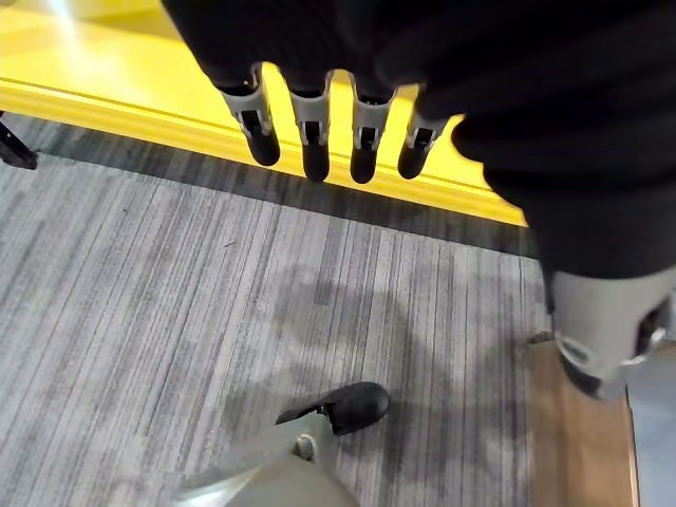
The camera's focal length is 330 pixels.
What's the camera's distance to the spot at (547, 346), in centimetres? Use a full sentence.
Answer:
From where the picture was taken, the spot at (547, 346) is about 55.6 cm away.
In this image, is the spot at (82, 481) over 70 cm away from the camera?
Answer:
no
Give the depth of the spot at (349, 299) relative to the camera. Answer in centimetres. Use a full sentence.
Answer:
The spot at (349, 299) appears at a camera distance of 57.5 cm.
